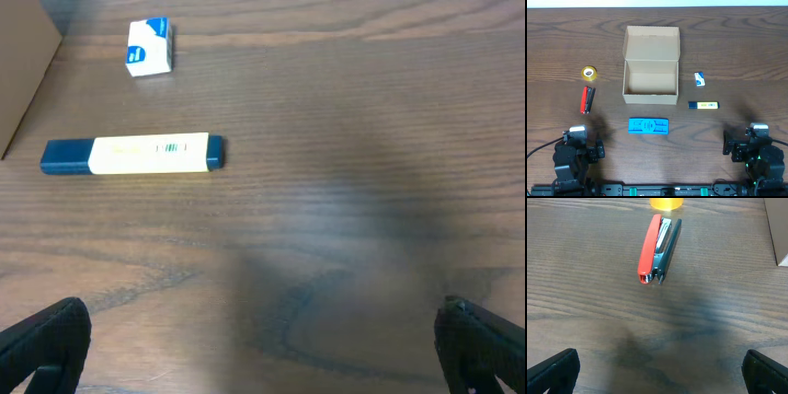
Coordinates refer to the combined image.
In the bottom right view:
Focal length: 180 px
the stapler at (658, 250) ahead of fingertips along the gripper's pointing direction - 0.142m
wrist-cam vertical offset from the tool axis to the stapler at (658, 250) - 0.029m up
